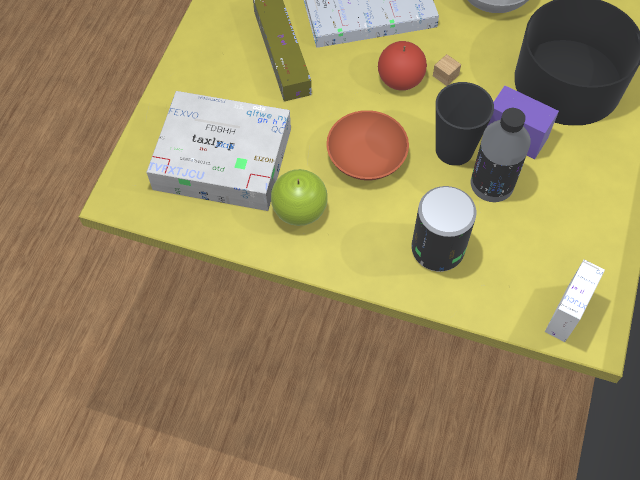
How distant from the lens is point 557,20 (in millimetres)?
1312

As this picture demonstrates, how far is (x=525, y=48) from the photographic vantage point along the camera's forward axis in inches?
48.78

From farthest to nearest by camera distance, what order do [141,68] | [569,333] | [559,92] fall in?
[141,68]
[559,92]
[569,333]

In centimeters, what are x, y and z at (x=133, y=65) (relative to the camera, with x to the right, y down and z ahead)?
(-54.6, -51.1, 250.4)

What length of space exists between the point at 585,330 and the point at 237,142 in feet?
1.772

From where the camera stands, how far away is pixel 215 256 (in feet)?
3.891

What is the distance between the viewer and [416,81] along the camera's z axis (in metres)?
1.278

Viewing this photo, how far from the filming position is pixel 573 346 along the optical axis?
3.669 feet

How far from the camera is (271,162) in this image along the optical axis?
3.926 feet

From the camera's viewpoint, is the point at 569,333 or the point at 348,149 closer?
the point at 569,333

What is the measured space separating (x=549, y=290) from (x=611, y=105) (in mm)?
310

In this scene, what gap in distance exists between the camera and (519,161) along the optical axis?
1.135 m

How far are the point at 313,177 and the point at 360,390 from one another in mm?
987

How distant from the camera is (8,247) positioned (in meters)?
2.228

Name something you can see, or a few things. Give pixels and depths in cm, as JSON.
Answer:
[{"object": "bottle", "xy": [501, 157], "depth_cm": 112.2}, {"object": "bowl", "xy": [367, 145], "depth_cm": 126.3}]

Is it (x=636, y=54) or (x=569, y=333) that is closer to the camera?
(x=569, y=333)

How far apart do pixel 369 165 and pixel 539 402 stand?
1.022 m

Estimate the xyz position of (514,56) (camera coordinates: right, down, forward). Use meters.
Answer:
(0.305, -0.288, 1.344)
